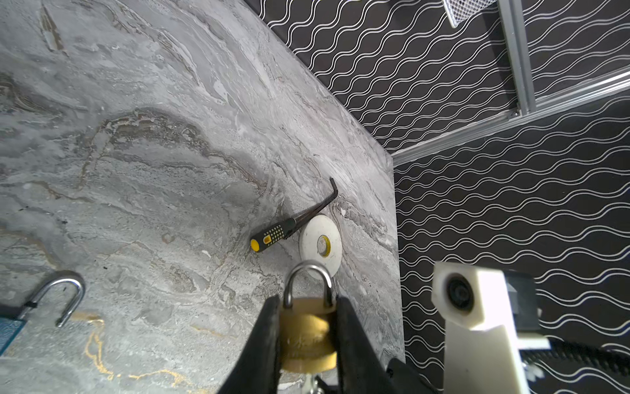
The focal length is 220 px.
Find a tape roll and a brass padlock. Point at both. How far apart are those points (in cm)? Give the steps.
Tape roll: pixel (320, 227), depth ≈ 45.7 cm
Brass padlock: pixel (307, 315), depth ≈ 7.4 cm
Difference in the image plane ≈ 4.8 cm
Depth difference = 45.7 − 7.4 = 38.3 cm
Straight-line distance = √(difference in the image plane² + depth difference²) = √(4.8² + 38.3²) = 38.6 cm
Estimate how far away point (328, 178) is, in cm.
52.9
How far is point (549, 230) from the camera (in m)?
0.512
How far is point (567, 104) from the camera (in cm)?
57.4
